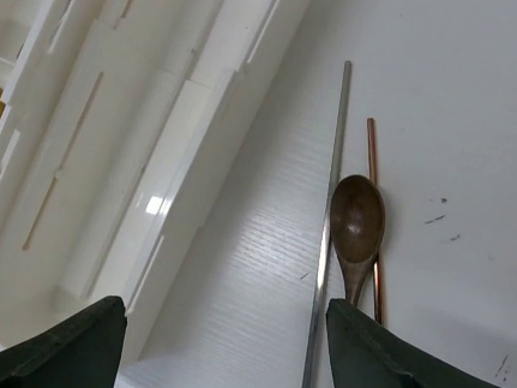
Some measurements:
Could a small rightward step, from the camera's view, help line the gripper up with the brown spoon at (356, 221)?
yes

If the image were rotated by two quarter turns, would the brown spoon at (356, 221) sit on the right or left?
left

